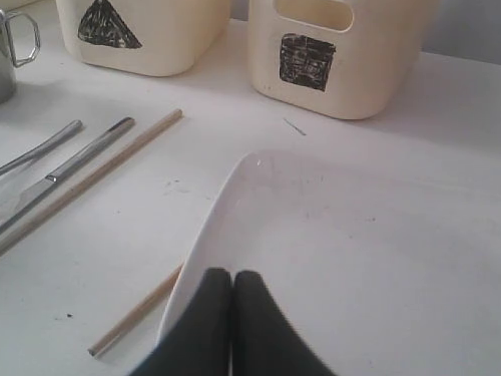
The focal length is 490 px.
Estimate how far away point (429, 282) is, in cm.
34.3
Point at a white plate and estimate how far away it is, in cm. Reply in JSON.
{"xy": [384, 253], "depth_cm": 36.4}
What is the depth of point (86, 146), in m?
0.46
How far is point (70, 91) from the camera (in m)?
0.55
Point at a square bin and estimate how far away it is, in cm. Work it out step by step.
Position in the image: (334, 32)
Edges: (247, 35), (424, 35)
Size in the image = 424 - 247 = 177 px
Physical size ≈ 17.6 cm
Depth = focal length * physical size / size in the image = 490 * 17.6 / 177 = 48.7 cm
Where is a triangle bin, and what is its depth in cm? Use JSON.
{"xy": [144, 2], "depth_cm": 52.2}
